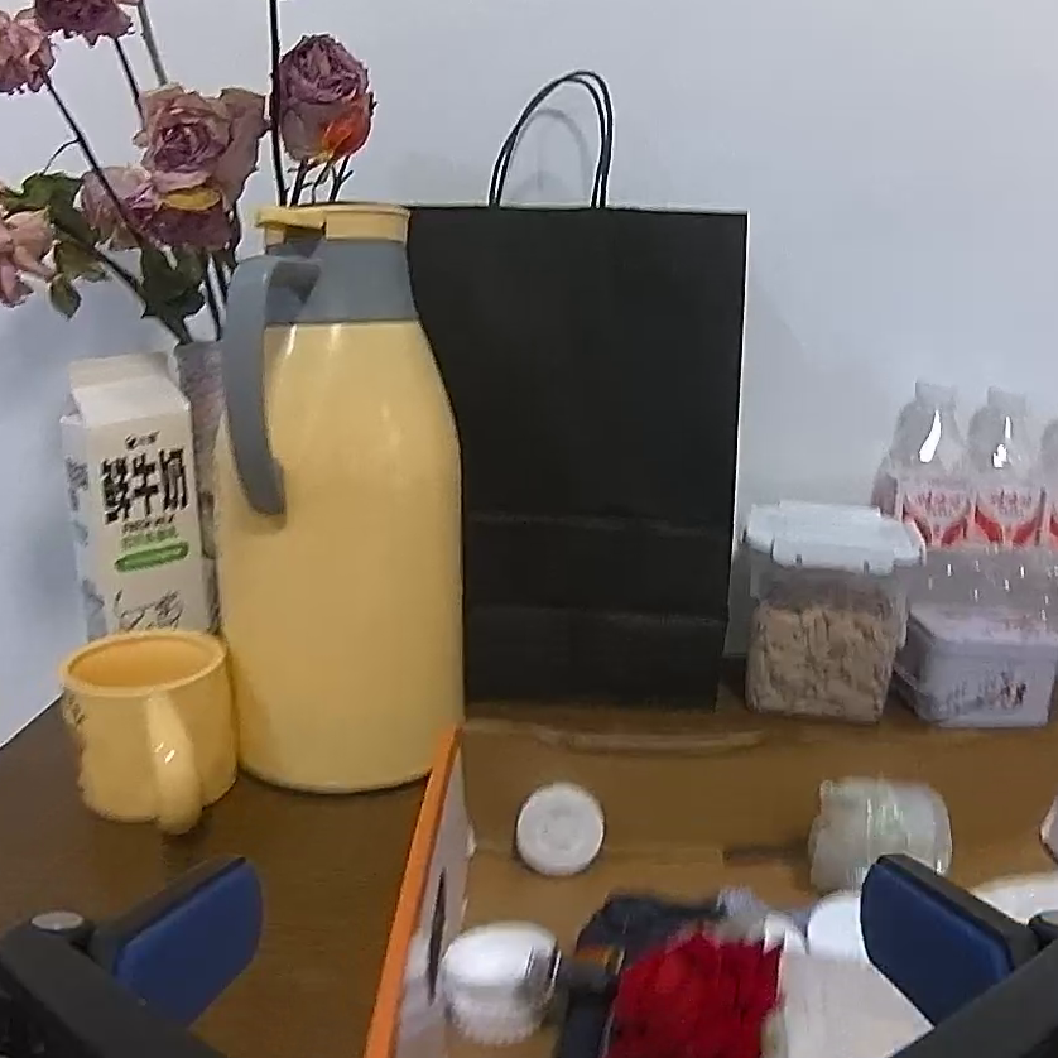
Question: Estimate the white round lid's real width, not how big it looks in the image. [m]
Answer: 0.042

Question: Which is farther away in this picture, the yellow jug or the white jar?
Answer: yellow jug

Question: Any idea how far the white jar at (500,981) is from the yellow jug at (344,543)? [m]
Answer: 0.238

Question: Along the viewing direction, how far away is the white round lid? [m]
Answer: 0.429

